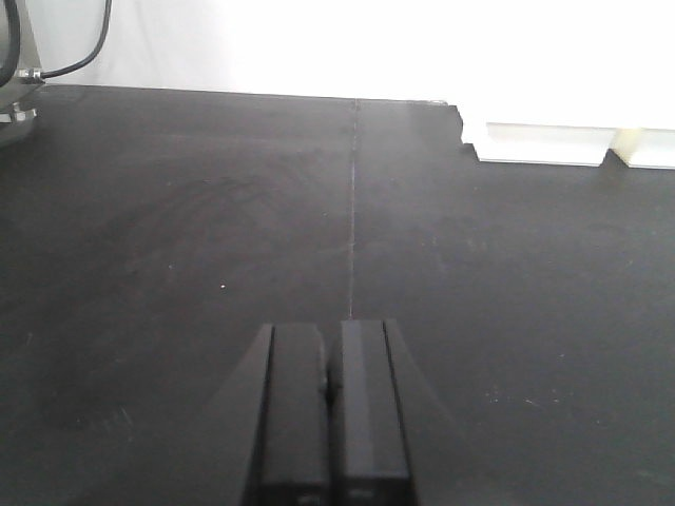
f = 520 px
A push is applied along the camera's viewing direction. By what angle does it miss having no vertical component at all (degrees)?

35

